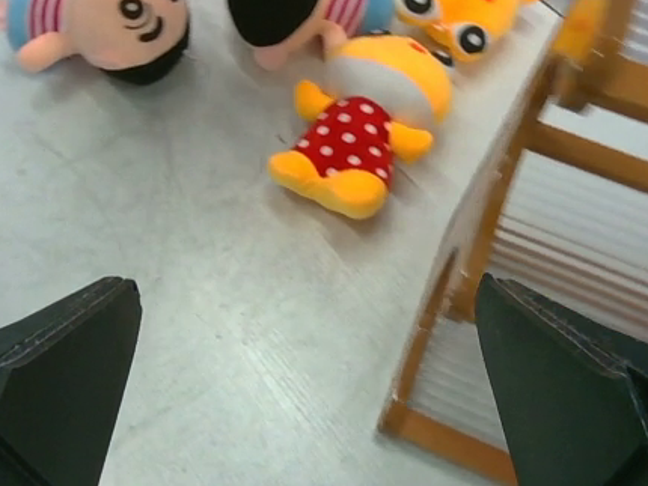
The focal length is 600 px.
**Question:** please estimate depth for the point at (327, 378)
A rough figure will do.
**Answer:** 0.45 m.

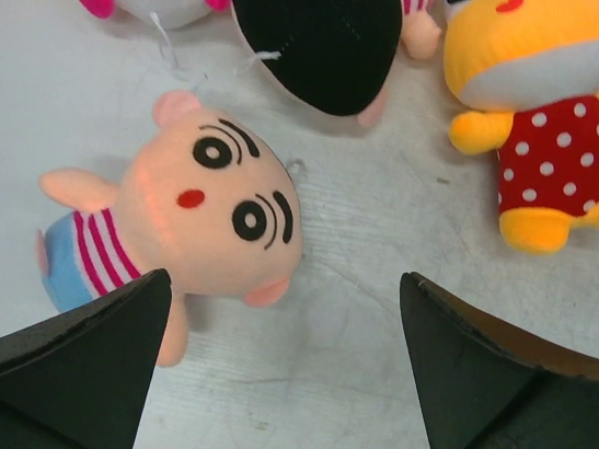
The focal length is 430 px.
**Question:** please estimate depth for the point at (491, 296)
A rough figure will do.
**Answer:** 0.33 m.

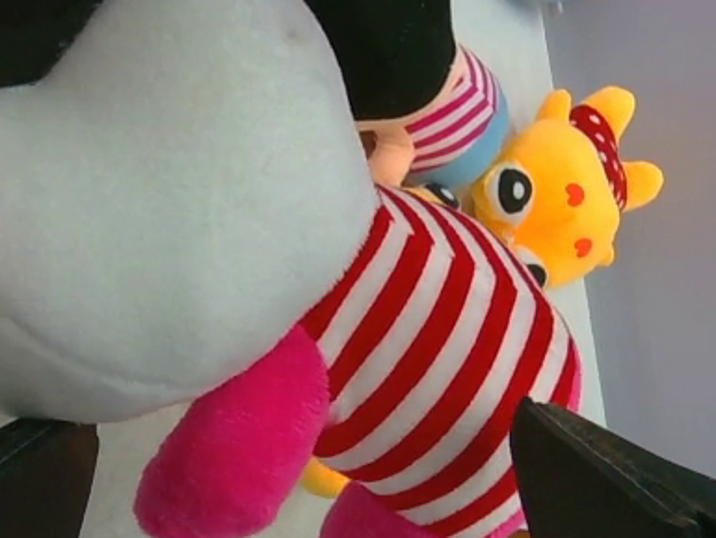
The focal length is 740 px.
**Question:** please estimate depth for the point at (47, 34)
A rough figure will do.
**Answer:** 0.10 m.

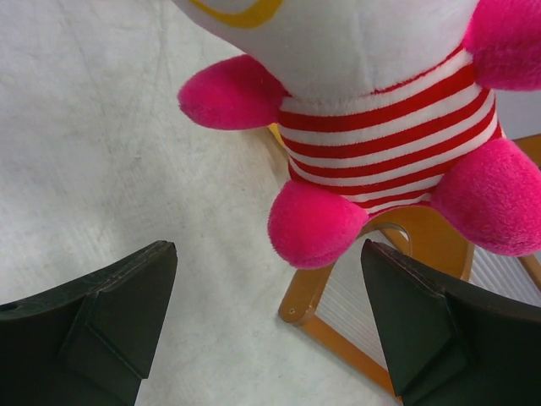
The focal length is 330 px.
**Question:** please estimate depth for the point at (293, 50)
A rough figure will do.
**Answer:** 0.09 m.

